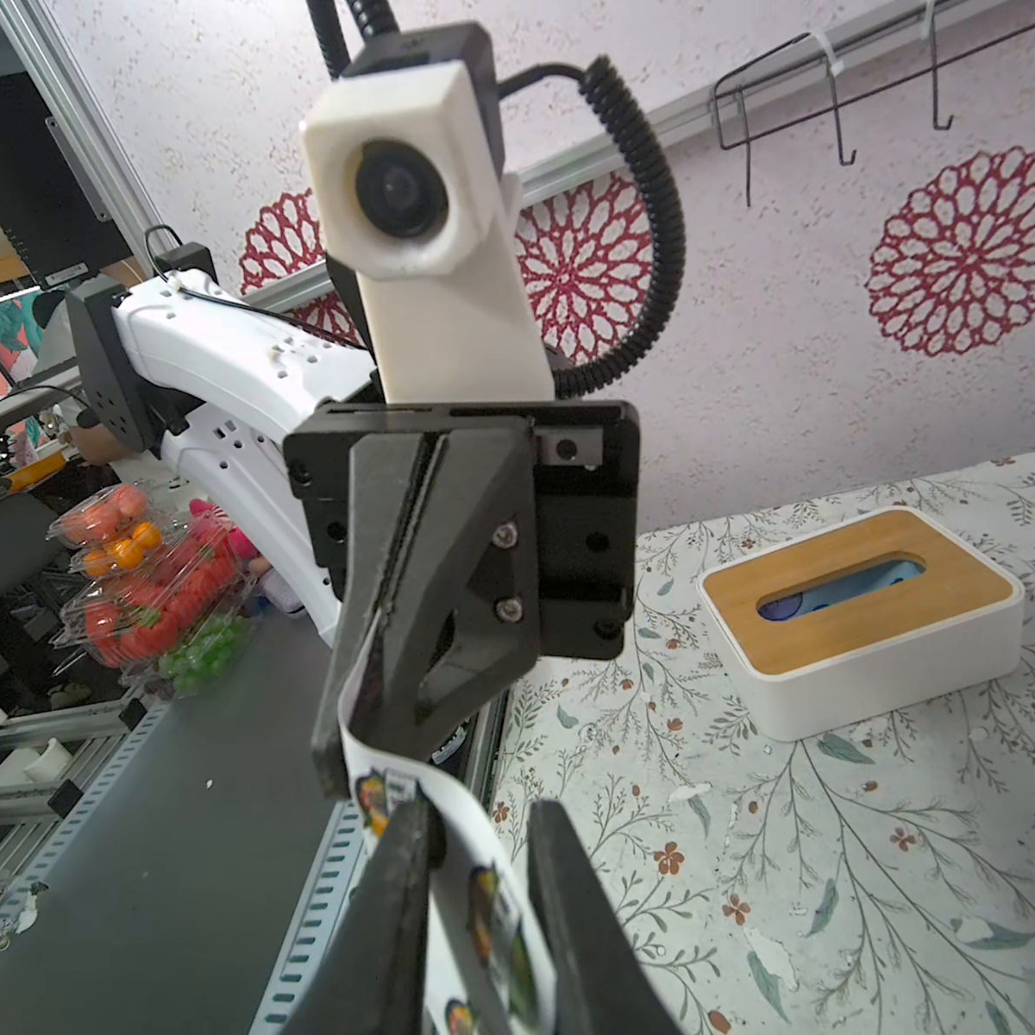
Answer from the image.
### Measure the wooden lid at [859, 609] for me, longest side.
170 mm

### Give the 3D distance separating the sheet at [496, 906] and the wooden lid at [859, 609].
422 mm

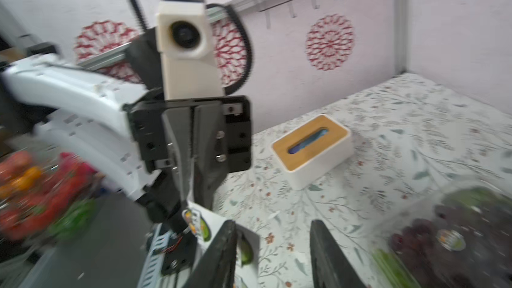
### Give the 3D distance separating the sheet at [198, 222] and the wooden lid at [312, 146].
405 mm

